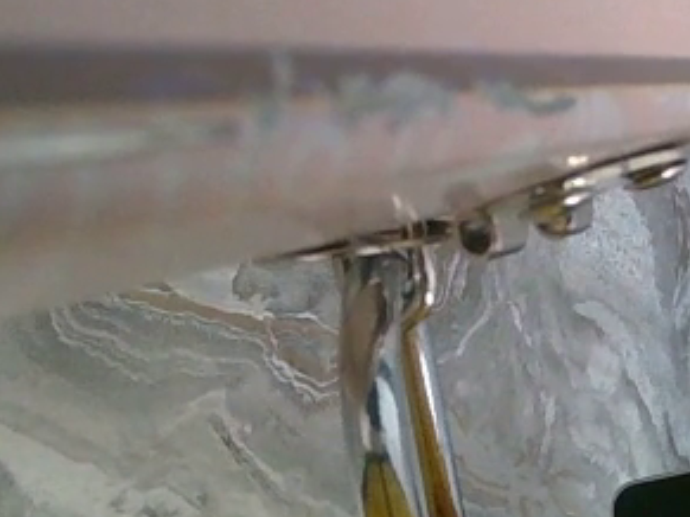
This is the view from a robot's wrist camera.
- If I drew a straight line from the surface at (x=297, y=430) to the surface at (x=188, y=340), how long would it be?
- ~33 mm
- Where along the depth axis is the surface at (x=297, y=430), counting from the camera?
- 180 mm or so.
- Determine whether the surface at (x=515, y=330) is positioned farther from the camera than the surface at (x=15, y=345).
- Yes.
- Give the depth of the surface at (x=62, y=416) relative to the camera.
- I'd estimate 140 mm.
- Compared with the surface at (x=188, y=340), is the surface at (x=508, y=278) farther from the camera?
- Yes.
